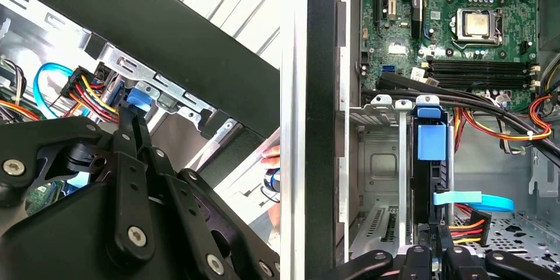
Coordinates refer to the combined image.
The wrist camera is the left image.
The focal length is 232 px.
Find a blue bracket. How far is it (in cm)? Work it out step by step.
Location: (140, 97)
Endpoints: (129, 94), (150, 105)
Apparent size = sqrt((150 - 129)**2 + (105 - 94)**2) = 24 px
True size ~ 1.6 cm
Depth = focal length * true size / apparent size = 232 * 1.6 / 24 = 15.5 cm
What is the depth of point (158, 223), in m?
0.084
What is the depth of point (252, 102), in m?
0.138
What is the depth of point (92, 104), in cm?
16.7
